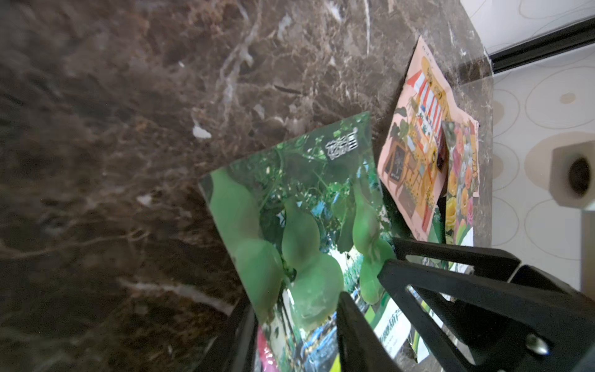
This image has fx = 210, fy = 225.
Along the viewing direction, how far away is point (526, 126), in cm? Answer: approx. 42.5 centimeters
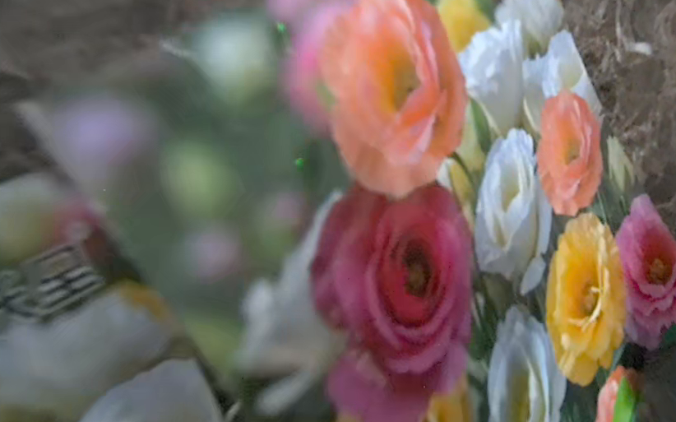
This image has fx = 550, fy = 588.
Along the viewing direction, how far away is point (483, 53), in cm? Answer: approx. 11.8 centimeters
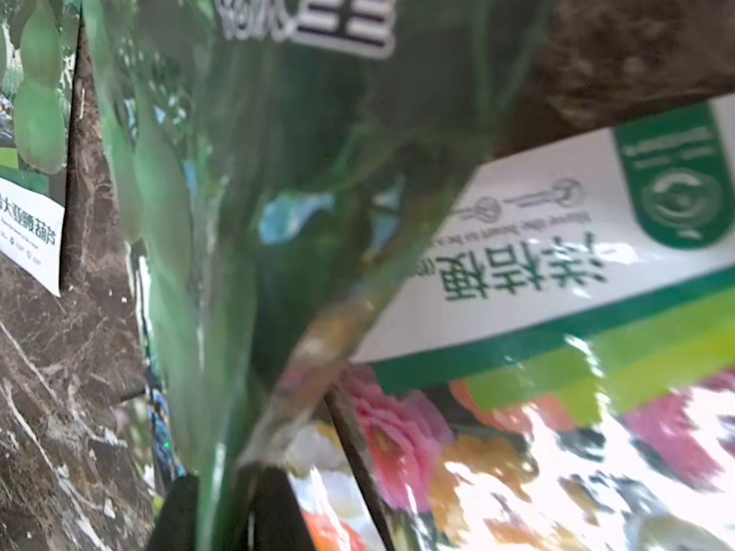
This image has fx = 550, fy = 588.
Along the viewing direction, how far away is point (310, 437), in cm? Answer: approx. 19.1 centimeters
